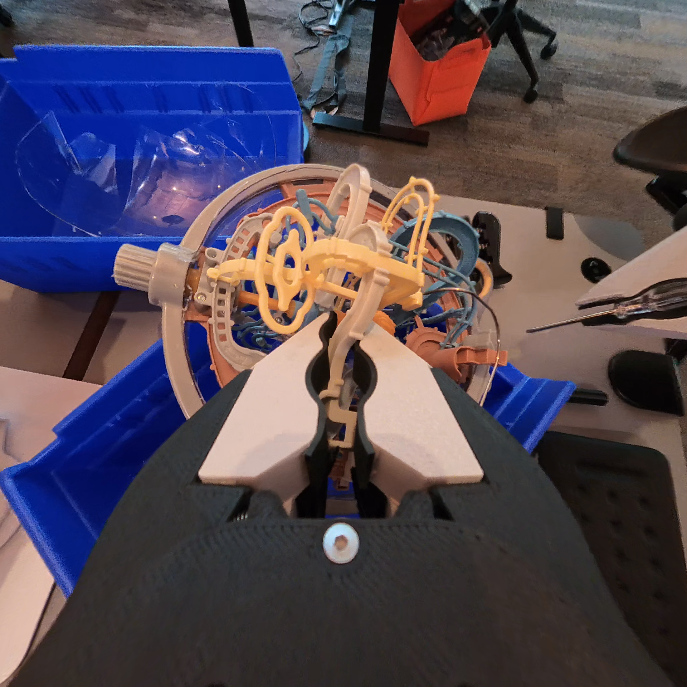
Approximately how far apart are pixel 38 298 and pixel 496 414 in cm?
44.6

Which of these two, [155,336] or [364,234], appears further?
[155,336]

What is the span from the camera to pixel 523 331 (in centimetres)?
30.5

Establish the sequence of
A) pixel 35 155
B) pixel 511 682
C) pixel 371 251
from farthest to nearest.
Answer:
pixel 35 155, pixel 371 251, pixel 511 682

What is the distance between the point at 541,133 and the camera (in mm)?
1443

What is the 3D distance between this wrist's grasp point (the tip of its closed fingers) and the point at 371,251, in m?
0.061

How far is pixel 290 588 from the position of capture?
44 mm

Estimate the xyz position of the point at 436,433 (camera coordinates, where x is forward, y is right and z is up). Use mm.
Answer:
(73, 24, -23)

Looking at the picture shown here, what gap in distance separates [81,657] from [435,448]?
67mm

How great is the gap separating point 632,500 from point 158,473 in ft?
1.132

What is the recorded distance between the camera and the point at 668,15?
176.5 centimetres

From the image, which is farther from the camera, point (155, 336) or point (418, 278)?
point (155, 336)

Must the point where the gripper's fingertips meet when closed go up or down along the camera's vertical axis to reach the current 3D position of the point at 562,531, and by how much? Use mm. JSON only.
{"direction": "down", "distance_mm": 51}

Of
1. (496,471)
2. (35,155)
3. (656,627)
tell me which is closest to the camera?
(496,471)

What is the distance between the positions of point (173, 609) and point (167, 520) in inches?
0.68

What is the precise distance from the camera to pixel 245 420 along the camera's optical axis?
0.251ft

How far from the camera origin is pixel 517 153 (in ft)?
4.585

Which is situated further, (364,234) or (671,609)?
(671,609)

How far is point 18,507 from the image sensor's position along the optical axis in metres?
0.150

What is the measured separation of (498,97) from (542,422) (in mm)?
2016

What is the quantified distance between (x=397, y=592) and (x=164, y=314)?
0.450 ft

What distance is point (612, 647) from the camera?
0.135 feet

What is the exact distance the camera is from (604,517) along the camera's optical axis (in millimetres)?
236

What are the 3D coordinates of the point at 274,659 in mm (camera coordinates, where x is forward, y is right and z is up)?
(38, -9, -42)

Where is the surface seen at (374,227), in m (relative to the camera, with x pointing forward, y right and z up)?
(0.102, 0.011, 0.041)

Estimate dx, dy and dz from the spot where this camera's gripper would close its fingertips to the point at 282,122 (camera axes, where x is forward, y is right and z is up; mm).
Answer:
(172, -68, 233)

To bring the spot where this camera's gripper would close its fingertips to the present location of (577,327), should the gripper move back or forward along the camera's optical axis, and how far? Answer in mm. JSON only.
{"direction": "forward", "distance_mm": 156}
